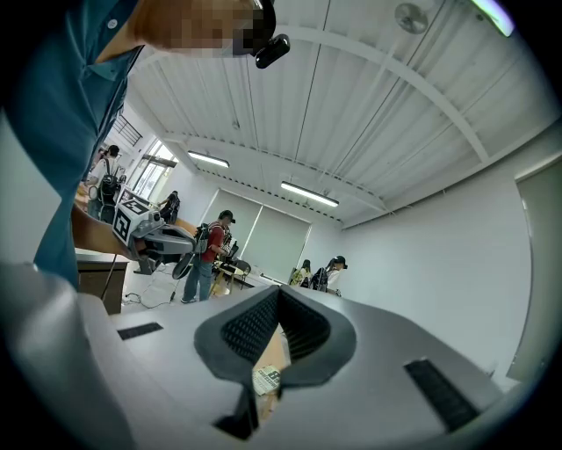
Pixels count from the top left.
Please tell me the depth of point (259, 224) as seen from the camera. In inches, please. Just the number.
161.5
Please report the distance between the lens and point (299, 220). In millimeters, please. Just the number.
4105
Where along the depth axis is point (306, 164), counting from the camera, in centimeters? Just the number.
218.3
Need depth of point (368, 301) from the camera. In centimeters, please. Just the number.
186.0
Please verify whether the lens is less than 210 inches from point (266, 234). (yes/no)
Yes
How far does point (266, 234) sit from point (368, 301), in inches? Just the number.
123.6
